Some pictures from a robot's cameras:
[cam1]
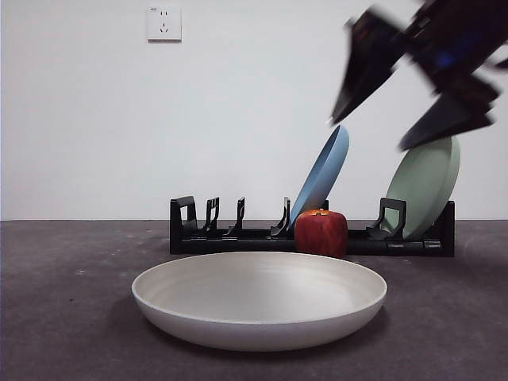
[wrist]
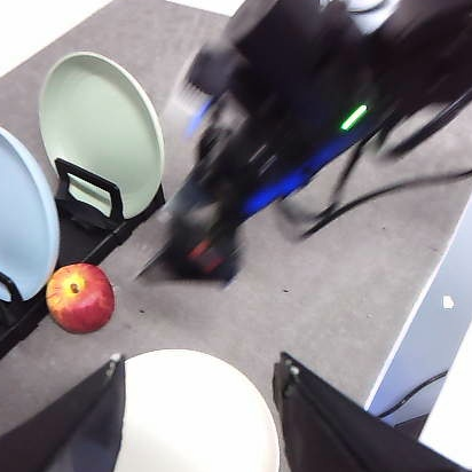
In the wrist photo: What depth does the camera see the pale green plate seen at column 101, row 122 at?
64.1 cm.
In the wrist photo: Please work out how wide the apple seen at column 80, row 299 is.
7.1 cm.
